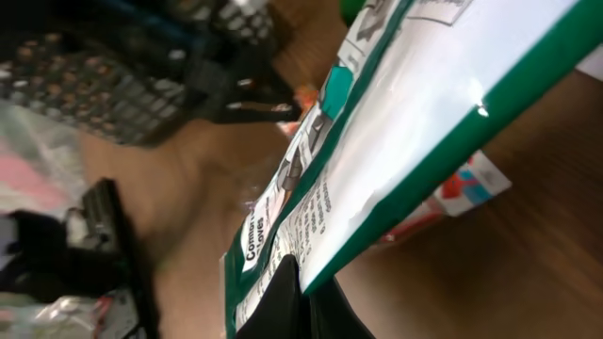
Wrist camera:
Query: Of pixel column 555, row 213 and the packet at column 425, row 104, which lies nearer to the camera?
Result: The packet at column 425, row 104
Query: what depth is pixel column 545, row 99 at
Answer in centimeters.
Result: 32.5 centimeters
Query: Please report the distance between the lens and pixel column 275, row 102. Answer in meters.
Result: 0.264 meters
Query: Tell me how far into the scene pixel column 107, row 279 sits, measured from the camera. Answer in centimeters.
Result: 41.3 centimeters
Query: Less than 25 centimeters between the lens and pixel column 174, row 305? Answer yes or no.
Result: No
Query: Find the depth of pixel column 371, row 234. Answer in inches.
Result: 2.7 inches
